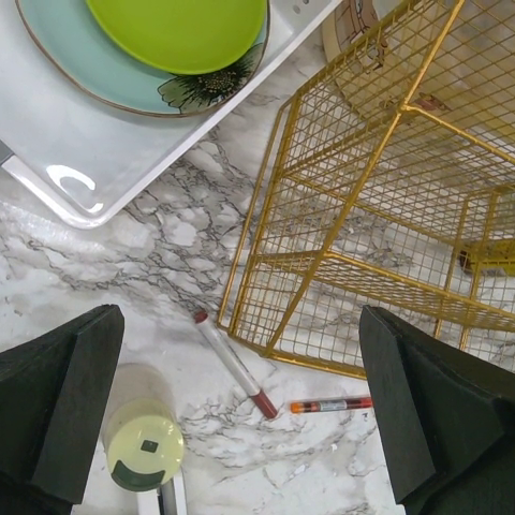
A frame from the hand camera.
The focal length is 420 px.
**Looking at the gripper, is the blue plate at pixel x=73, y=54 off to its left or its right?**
left

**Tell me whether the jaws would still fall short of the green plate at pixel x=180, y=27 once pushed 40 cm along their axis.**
nope

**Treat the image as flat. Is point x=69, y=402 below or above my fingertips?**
below

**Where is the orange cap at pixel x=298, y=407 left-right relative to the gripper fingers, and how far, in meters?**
0.045 m to the right

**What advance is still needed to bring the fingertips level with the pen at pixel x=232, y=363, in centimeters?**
9.3 cm

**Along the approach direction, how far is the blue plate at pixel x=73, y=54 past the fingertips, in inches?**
9.7 in

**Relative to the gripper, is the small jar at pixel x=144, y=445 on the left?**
yep

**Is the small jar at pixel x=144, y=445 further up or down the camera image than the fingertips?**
down

